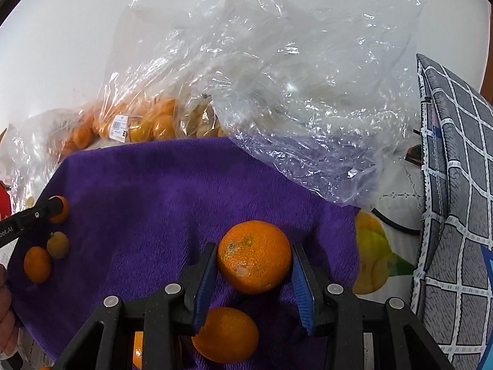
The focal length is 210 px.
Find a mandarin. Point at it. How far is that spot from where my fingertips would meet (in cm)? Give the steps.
Where the fingertips would meet: pixel (255, 254), depth ≈ 12.9 cm
Mandarin: pixel (254, 253), depth ≈ 10.1 cm
Forward = object depth − fingertip depth = 10.1 − 12.9 = -2.8 cm
Right of the fingertips ≈ -0.1 cm
Down from the fingertips ≈ -0.8 cm
Distance = √(forward² + right² + down²) = √((-2.8)² + (-0.1)² + (-0.8)²) = 2.9 cm
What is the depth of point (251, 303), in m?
0.111
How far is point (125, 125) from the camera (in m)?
0.240
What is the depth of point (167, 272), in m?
0.133
